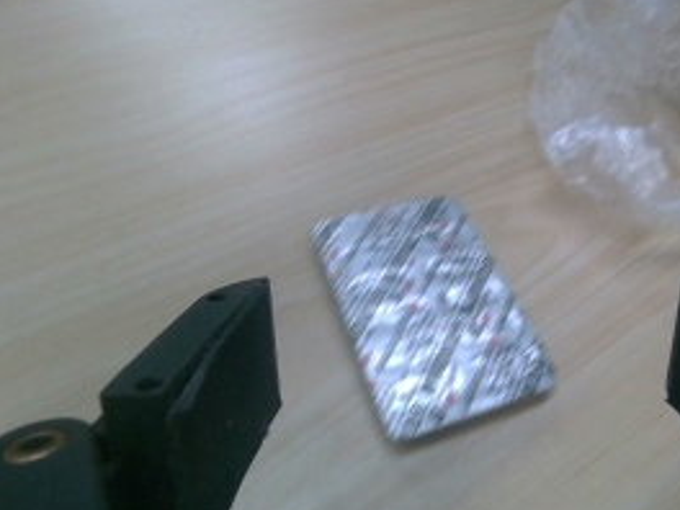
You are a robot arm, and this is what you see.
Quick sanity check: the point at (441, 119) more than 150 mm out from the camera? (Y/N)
Y
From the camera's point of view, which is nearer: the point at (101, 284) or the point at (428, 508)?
For the point at (101, 284) versus the point at (428, 508), closer to the camera is the point at (428, 508).
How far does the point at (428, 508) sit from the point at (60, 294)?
Between the point at (60, 294) and the point at (428, 508), the distance is 135 mm.
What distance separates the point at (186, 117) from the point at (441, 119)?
The actual distance between the point at (186, 117) and the point at (441, 119) is close to 112 mm.
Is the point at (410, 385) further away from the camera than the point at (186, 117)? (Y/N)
N
